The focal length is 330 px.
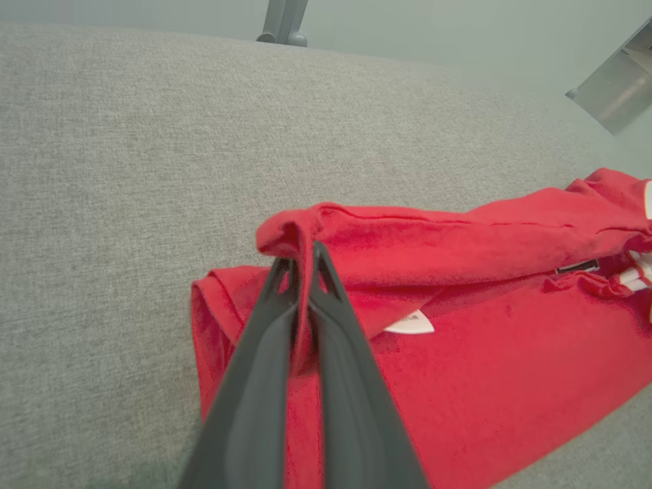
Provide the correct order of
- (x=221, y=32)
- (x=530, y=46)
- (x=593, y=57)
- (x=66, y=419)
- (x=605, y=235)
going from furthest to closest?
(x=593, y=57)
(x=530, y=46)
(x=221, y=32)
(x=605, y=235)
(x=66, y=419)

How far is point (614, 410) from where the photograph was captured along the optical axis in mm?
214

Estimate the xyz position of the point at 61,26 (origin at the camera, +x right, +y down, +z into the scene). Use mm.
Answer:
(-195, -162, 212)

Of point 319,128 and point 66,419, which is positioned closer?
point 66,419

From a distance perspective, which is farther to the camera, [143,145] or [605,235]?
[605,235]

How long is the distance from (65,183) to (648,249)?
0.35m

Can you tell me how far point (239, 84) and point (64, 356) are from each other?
0.21m

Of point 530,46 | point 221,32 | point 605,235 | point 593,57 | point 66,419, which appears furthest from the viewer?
point 593,57

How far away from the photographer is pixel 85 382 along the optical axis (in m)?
0.11

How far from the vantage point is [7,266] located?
0.12 meters

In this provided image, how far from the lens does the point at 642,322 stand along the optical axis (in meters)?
0.26

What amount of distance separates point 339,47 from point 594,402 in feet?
2.22

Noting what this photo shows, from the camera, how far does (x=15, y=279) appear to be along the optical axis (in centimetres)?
11.5

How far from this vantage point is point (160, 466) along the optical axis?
0.11 meters

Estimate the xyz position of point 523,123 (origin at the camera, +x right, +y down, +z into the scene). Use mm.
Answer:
(220, -135, 387)

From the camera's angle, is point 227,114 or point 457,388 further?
point 227,114

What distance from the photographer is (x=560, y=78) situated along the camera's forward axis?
1018 mm

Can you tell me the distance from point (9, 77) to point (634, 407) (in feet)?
1.42

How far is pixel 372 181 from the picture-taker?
223mm

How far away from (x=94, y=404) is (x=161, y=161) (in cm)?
12.0

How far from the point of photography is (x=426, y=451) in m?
0.15

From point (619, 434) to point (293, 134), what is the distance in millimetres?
268

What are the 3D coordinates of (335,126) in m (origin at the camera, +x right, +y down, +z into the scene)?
(0.007, -0.088, 0.245)
